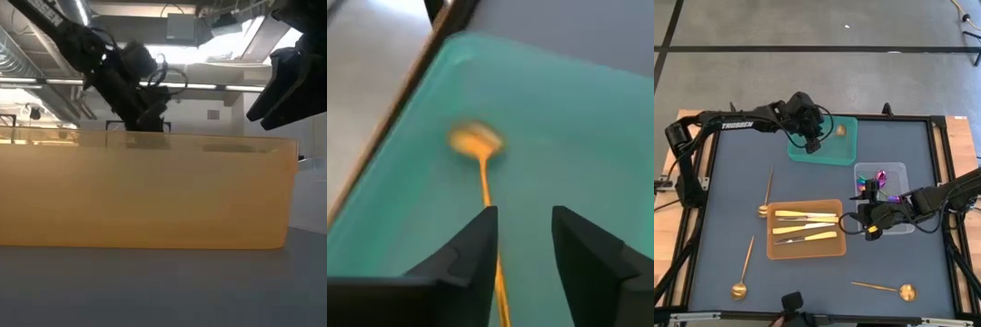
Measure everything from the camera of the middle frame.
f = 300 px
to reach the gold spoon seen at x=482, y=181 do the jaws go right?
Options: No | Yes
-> No
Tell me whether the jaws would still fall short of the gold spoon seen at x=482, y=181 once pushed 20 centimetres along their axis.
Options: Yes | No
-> No
